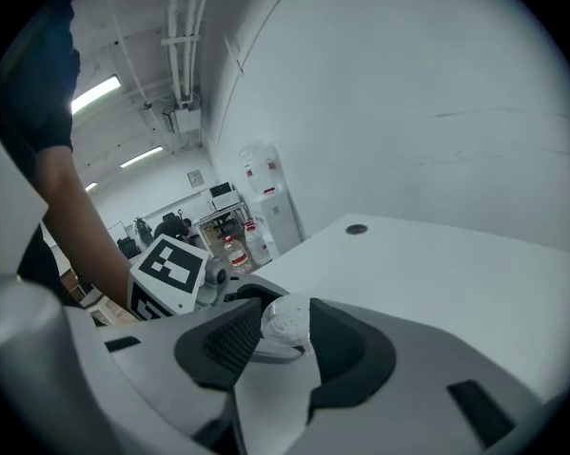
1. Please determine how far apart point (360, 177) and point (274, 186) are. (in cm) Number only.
78.2
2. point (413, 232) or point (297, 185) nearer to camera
point (413, 232)
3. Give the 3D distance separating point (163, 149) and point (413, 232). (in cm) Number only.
547.0
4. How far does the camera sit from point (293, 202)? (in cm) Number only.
128.3
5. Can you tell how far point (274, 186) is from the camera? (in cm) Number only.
126.5
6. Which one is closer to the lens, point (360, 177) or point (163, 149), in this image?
point (360, 177)
